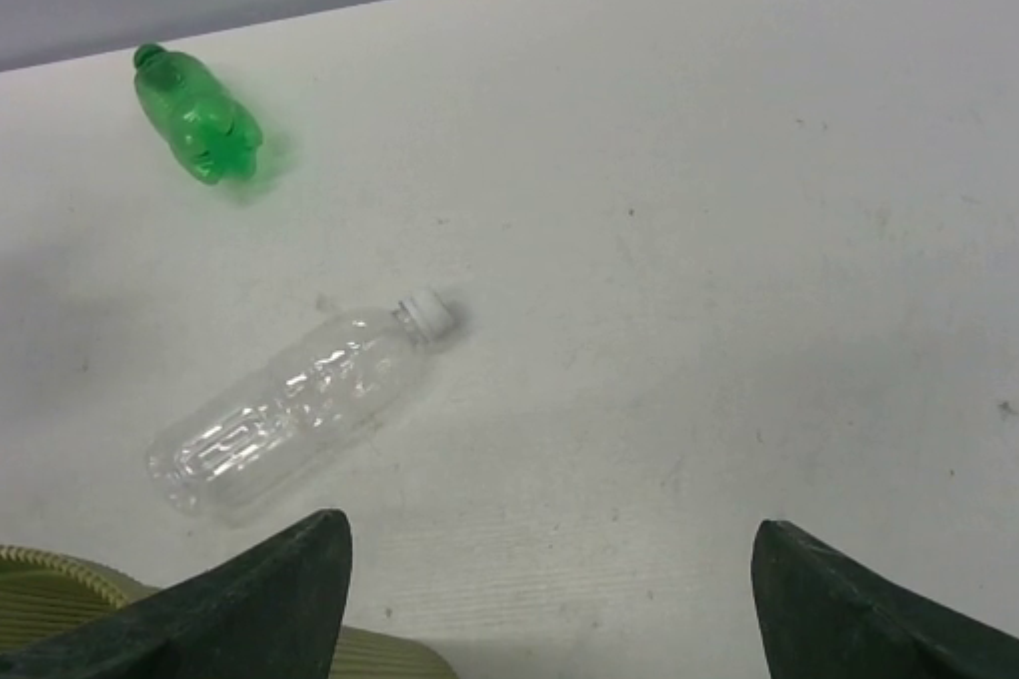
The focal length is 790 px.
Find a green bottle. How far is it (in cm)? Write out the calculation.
Location: (213, 135)
Edge pixels: (167, 139), (222, 87)
Size in pixels = √((222 − 167)² + (139 − 87)²) = 76 px
True size ≈ 5.3 cm
Distance = focal length × true size ÷ size in pixels = 790 × 5.3 ÷ 76 = 55.1 cm
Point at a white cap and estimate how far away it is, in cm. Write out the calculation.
Location: (435, 321)
Edge pixels: (413, 294), (444, 333)
Size in pixels = √((444 − 413)² + (333 − 294)²) = 50 px
True size ≈ 3.1 cm
Distance = focal length × true size ÷ size in pixels = 790 × 3.1 ÷ 50 = 49.0 cm
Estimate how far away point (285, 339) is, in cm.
55.9
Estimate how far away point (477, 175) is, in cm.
56.4
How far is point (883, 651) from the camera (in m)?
0.089
